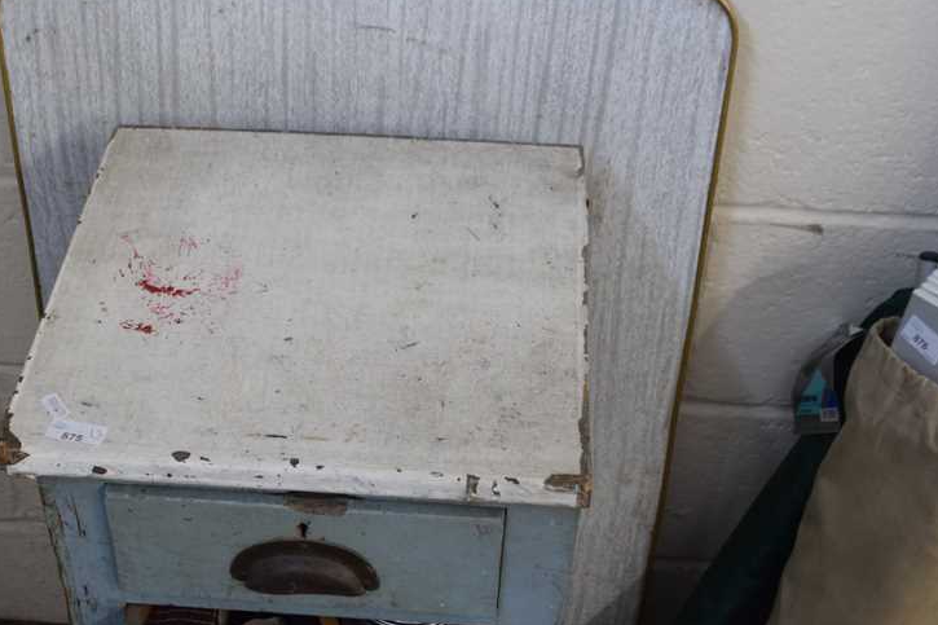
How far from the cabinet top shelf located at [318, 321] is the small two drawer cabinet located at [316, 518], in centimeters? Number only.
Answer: 15.9
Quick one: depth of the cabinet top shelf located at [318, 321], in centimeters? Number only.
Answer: 124.1
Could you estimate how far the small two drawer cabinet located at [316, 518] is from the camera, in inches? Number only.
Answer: 46.2
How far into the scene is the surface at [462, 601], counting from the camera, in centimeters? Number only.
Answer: 121.8
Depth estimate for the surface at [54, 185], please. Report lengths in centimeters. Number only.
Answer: 153.9
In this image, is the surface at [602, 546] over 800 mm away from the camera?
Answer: yes
